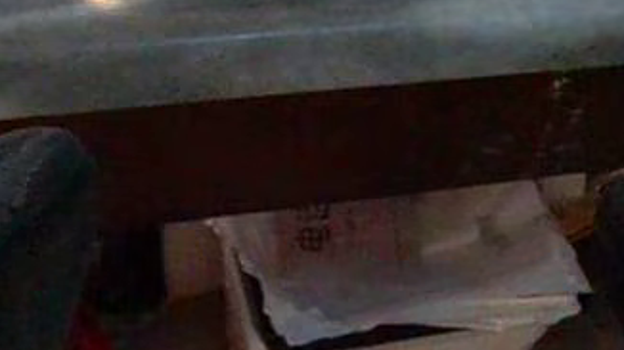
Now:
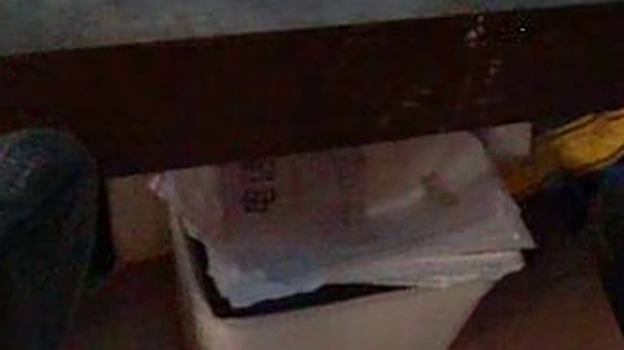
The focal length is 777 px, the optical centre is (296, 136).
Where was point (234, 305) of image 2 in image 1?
[289, 343]
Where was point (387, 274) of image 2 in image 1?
[442, 315]
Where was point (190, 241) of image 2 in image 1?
[246, 278]
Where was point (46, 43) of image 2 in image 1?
[184, 93]
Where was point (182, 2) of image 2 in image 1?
[308, 57]
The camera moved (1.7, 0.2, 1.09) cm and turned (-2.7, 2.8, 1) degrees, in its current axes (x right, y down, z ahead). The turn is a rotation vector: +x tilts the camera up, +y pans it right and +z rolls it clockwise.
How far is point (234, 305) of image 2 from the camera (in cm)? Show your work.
Same point in image 1: (289, 343)
Lens distortion: small
Corrected for the turn = (289, 343) rotated by (2.7, -2.8, -1) degrees = (255, 305)
Parallax in x = 255 − 234 = 21 px
Pixels from centre = 255 − 296 = -41 px
Depth = (focal length × move right − pixels from centre × move ahead) / parallax = (777 × 1.7 − (-41) × 1.09) / 21 = (1320.9 − (-44.69)) / 21 = 1365.59 / 21 = 65.0 cm
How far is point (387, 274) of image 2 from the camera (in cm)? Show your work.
Same point in image 1: (442, 315)
Lens distortion: small
Corrected for the turn = (442, 315) rotated by (2.7, -2.8, -1) degrees = (405, 273)
Parallax in x = 405 − 387 = 18 px
Pixels from centre = 405 − 296 = 109 px
Depth = (focal length × move right − pixels from centre × move ahead) / parallax = (777 × 1.7 − 109 × 1.09) / 18 = (1320.9 − 118.81) / 18 = 1202.09 / 18 = 66.8 cm
